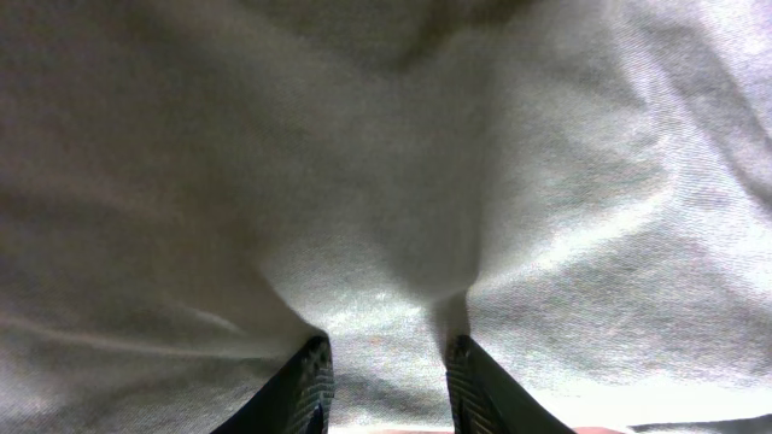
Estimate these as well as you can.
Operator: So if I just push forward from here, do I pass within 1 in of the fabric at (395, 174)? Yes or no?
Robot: no
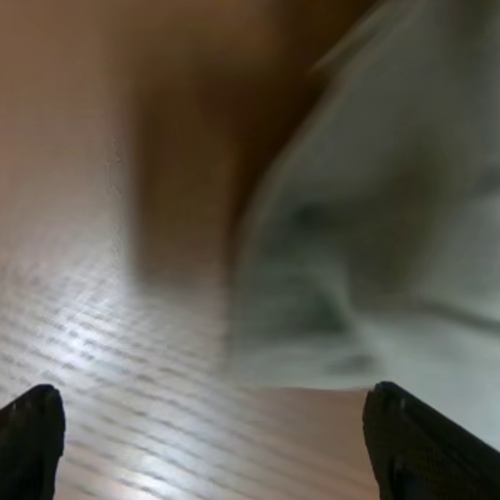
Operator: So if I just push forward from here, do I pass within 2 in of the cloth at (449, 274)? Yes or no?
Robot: no
